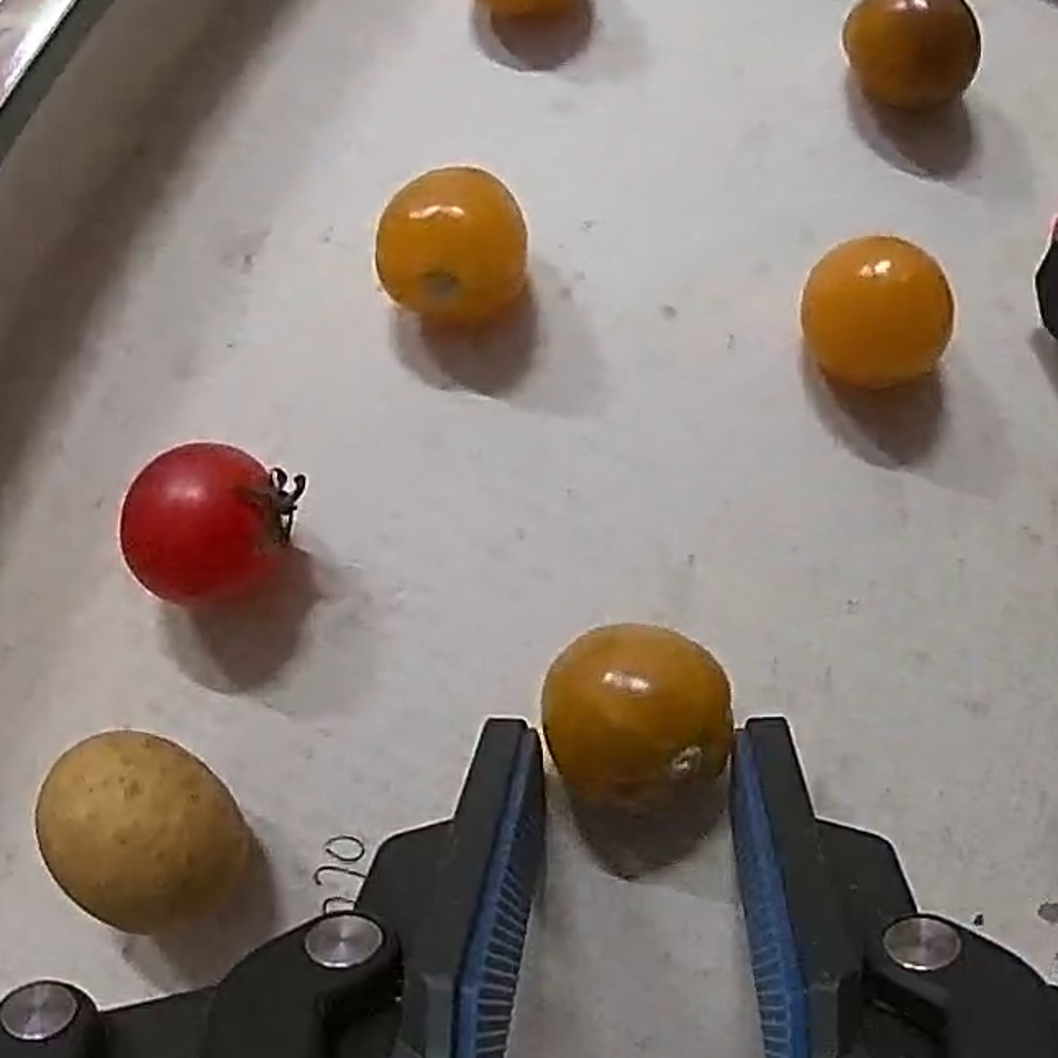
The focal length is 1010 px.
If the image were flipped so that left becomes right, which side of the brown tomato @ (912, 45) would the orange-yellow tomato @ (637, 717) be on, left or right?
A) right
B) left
A) right
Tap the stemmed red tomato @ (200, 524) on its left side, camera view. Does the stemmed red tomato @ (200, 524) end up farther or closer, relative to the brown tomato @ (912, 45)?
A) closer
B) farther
A) closer
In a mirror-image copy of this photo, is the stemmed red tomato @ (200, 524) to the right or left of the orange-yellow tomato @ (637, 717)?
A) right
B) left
A) right
